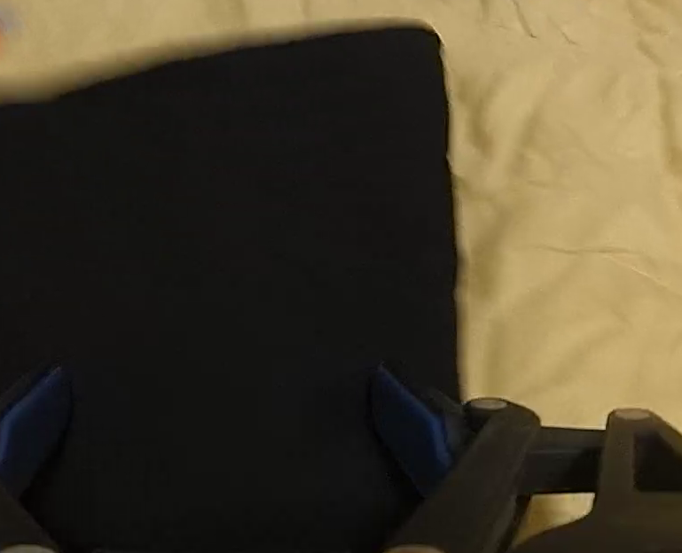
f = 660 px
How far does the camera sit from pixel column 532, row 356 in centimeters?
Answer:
roughly 20.8cm
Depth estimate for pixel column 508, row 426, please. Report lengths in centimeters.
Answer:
roughly 9.7cm
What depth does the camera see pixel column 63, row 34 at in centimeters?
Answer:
roughly 37.5cm
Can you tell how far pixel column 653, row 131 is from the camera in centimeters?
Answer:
roughly 27.9cm
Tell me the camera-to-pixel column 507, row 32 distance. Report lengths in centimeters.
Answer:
roughly 34.1cm
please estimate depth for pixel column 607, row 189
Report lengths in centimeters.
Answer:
roughly 25.6cm
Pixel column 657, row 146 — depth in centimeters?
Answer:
roughly 27.2cm
